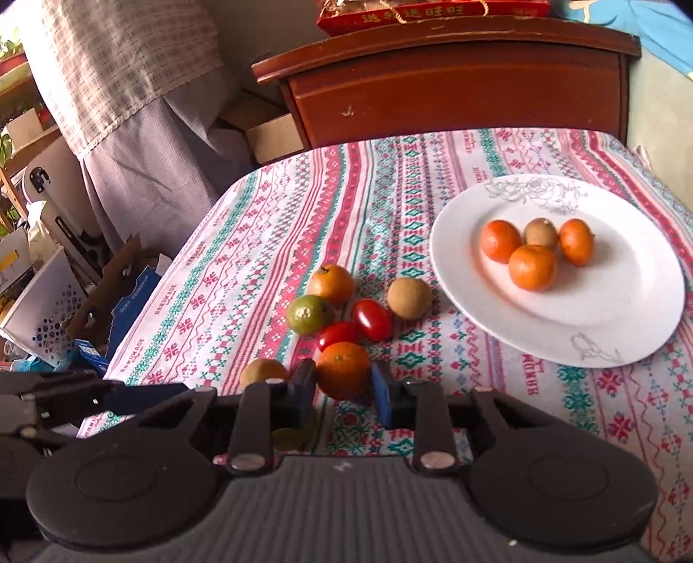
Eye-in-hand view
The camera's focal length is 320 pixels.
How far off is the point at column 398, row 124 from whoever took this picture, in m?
0.365 m or so.

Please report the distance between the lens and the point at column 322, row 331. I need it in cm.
I'd estimate 20.6 cm.

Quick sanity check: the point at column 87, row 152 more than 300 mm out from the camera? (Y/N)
Y

